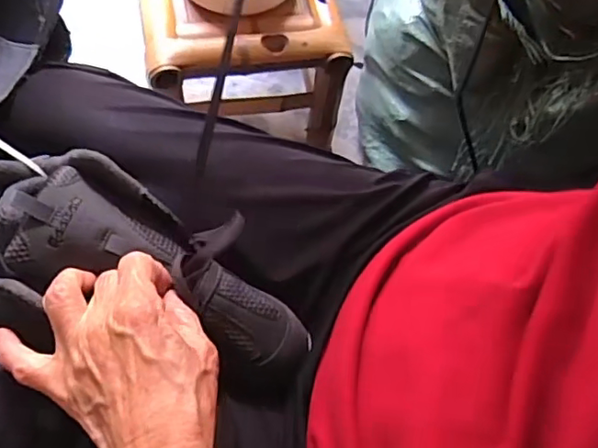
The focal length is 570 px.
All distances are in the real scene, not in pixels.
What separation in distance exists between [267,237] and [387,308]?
0.372 feet

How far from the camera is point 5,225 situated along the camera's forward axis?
1.150ft

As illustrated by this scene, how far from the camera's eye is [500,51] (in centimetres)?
57.9

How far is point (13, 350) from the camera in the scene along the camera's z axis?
308mm

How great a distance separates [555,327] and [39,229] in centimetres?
29.2

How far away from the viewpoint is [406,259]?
0.359 m

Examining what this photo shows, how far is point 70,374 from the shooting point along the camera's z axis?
0.957ft

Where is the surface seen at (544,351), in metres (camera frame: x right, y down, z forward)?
(0.113, 0.058, 0.266)

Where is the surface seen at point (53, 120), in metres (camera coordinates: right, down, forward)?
(-0.179, -0.075, 0.407)

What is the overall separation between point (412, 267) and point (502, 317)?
7.3 centimetres

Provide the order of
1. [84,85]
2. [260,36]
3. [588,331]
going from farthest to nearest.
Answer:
[260,36], [84,85], [588,331]

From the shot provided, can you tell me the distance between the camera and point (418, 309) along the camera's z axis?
1.039 feet

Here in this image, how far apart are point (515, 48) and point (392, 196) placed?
0.250 meters

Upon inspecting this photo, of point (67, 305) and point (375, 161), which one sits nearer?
point (67, 305)

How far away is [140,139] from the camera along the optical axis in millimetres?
411

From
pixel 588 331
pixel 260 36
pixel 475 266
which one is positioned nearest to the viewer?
pixel 588 331

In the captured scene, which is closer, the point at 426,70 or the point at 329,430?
the point at 329,430

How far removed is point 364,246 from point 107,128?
0.205 metres

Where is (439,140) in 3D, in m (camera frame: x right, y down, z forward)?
(0.195, -0.117, 0.798)

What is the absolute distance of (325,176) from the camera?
0.434m

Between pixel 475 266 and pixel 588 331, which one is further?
pixel 475 266

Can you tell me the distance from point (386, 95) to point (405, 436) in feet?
2.111

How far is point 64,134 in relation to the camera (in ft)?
1.337
